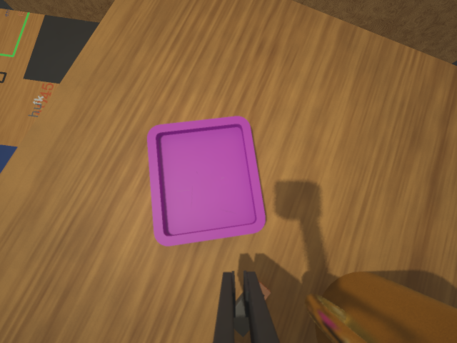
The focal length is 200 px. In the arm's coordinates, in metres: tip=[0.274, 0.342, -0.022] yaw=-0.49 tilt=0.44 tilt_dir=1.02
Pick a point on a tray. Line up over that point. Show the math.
Tray: at (203, 181)
Where the gripper would land: (234, 264)
Offset right in the picture ~ -0.025 m
Offset up in the picture ~ 0.068 m
Picture right, in the arm's axes = (cos(yaw), sin(yaw)) = (cos(-0.49), sin(-0.49)) = (0.882, -0.471)
Picture up, in the arm's axes = (-sin(yaw), cos(yaw)) = (0.471, 0.882)
Move = offset right * picture right + offset up * picture up = -0.025 * (0.882, -0.471) + 0.068 * (0.471, 0.882) = (0.010, 0.072) m
New position = tip + move = (0.274, 0.342) + (0.010, 0.072) = (0.284, 0.414) m
Distance to move = sqrt(0.010**2 + 0.072**2) = 0.073 m
Already lined up (within 0.02 m)? 0.073 >= 0.02, so no
